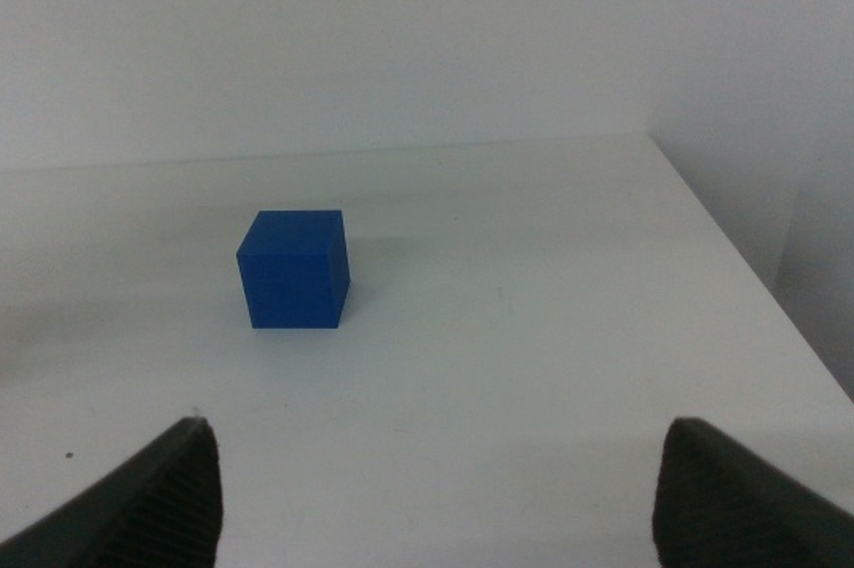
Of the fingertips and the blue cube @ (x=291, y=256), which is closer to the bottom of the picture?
The fingertips are nearer the bottom of the picture than the blue cube @ (x=291, y=256).
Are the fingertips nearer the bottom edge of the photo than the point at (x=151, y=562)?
No.
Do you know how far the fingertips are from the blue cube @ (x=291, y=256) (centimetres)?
It's 27.5 cm.
